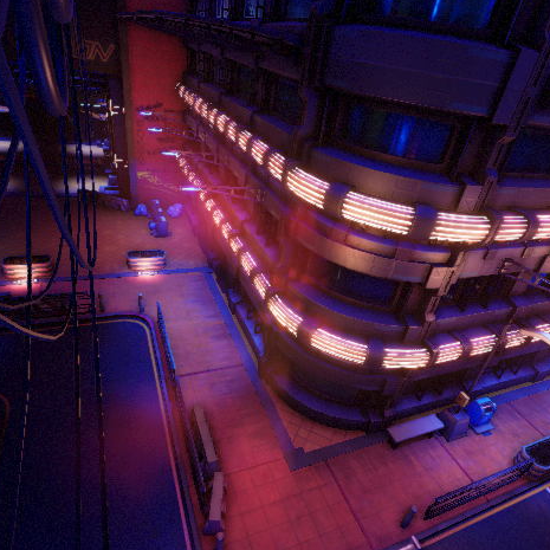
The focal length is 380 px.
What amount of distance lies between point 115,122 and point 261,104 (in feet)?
59.8

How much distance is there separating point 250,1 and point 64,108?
16.1 metres

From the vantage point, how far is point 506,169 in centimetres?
1138

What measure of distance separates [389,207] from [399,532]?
1022cm

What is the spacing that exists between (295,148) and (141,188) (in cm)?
2177

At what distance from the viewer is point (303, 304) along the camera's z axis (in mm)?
13314

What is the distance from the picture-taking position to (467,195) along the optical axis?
10.0 meters

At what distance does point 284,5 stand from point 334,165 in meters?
7.05

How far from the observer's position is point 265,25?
13986 mm

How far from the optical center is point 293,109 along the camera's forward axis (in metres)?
14.0

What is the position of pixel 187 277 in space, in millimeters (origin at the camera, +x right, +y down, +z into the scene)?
(-5306, 213, 23366)

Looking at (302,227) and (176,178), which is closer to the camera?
(302,227)

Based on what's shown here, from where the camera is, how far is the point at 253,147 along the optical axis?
1449 centimetres

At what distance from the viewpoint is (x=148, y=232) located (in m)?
28.0

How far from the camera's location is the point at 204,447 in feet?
40.9

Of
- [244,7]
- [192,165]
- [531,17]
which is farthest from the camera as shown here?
[192,165]

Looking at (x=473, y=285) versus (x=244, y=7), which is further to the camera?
(x=244, y=7)

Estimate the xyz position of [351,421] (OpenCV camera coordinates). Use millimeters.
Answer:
(3055, 5825, 14547)

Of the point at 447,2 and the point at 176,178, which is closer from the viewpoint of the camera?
the point at 447,2

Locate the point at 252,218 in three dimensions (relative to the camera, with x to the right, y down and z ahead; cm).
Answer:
(-103, -263, 1815)

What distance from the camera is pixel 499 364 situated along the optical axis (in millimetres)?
17574

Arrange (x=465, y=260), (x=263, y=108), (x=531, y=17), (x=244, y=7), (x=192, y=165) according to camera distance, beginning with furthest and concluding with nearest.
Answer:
(x=192, y=165), (x=244, y=7), (x=263, y=108), (x=465, y=260), (x=531, y=17)

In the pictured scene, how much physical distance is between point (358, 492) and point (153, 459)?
23.8ft
